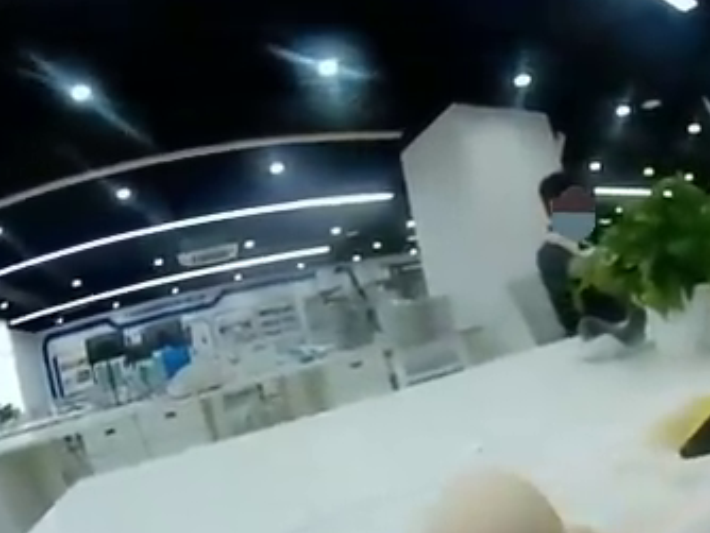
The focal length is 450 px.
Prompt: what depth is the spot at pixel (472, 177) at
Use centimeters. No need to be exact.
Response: Depth: 345 centimeters.

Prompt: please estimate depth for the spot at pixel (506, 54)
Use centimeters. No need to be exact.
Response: It's roughly 325 centimeters from the lens.

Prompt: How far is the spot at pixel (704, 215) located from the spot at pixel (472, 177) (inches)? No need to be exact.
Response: It comes to 115 inches.

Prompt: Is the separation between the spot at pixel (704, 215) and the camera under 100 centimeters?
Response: yes

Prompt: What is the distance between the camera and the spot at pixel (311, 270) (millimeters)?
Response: 5543 millimeters.

